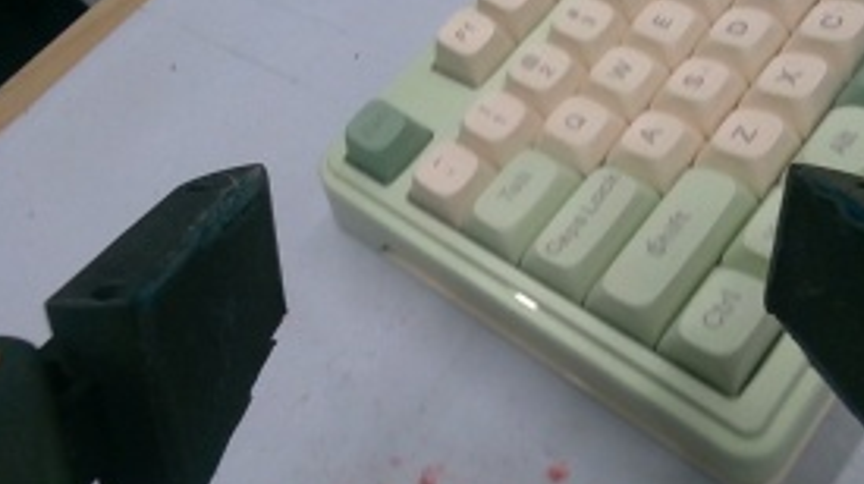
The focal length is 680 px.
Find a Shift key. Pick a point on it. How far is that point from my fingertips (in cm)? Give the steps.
Where the fingertips would meet: at (521, 222), depth ≈ 10.8 cm
Shift key: at (655, 275), depth ≈ 14.1 cm
Ahead = object depth − fingertip depth = 14.1 − 10.8 = 3.3 cm
Right of the fingertips ≈ 2.9 cm
Down from the fingertips ≈ 0.9 cm
Straight-line distance = √(ahead² + right² + down²) = √(3.3² + 2.9² + 0.9²) = 4.5 cm
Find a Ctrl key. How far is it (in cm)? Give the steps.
Location: (384, 136)
Edges: (362, 171), (401, 113)
Size in the image = √((401 − 362)² + (171 − 113)²) = 70 px
Real size ≈ 1.9 cm
Distance = focal length × real size ÷ size in the image = 680 × 1.9 ÷ 70 = 18.5 cm
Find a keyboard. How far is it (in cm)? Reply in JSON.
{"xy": [733, 23], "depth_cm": 17.0}
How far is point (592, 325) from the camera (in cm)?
14.6
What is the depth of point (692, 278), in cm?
14.1
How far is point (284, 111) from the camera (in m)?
0.27
